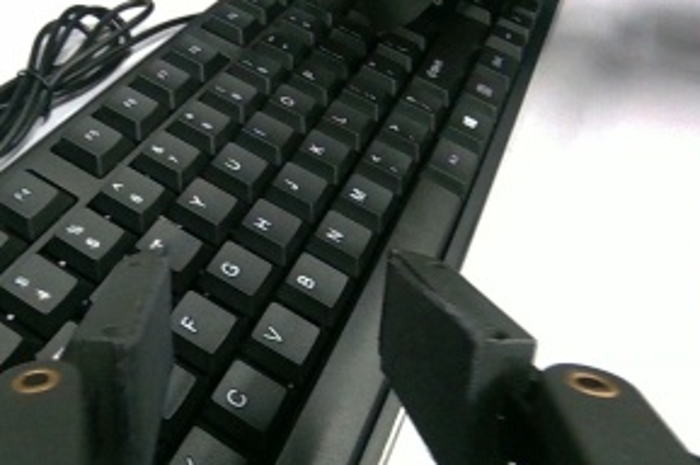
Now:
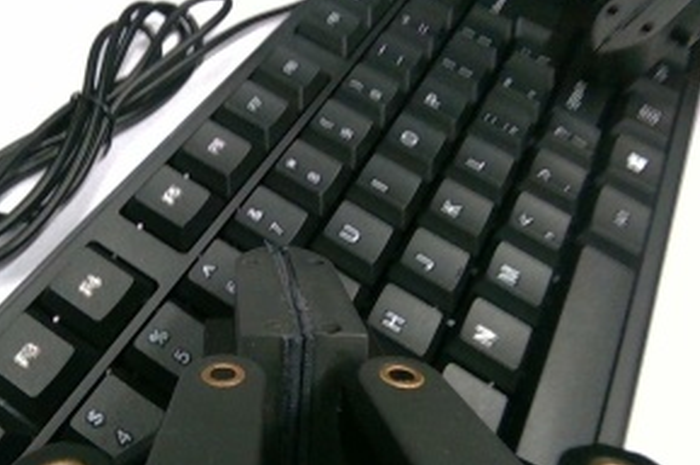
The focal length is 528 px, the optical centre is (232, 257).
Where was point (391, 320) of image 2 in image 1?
[261, 223]
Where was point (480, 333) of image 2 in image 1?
[332, 233]
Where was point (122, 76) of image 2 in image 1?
[60, 62]
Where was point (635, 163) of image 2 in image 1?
[469, 123]
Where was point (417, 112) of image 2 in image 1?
[295, 83]
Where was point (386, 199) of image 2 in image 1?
[264, 143]
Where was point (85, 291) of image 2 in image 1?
[19, 198]
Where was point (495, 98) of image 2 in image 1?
[360, 75]
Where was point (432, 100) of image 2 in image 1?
[308, 75]
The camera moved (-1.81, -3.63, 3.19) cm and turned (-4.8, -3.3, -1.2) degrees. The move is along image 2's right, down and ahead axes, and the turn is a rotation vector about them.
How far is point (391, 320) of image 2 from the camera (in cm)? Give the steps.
Same point in image 1: (261, 223)
Lens distortion: small
Without the rotation = (261, 223) rotated by (4.8, 3.3, 1.2) degrees = (293, 179)
Shift in y = 179 - 320 = -141 px
Pixels from centre = 179 - 257 = -78 px
Depth = (focal length * move down - pixels from centre * move ahead) / shift = (528 * (-3.63) - (-78) * 3.19) / (-141) = (-1916.64 - (-248.82)) / (-141) = -1667.82 / (-141) = 11.8 cm
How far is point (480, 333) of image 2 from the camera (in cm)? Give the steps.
Same point in image 1: (332, 233)
Lens distortion: small
Without the rotation = (332, 233) rotated by (4.8, 3.3, 1.2) degrees = (366, 190)
Shift in y = 190 - 333 = -143 px
Pixels from centre = 190 - 257 = -67 px
Depth = (focal length * move down - pixels from centre * move ahead) / shift = (528 * (-3.63) - (-67) * 3.19) / (-143) = (-1916.64 - (-213.73)) / (-143) = -1702.91 / (-143) = 11.9 cm
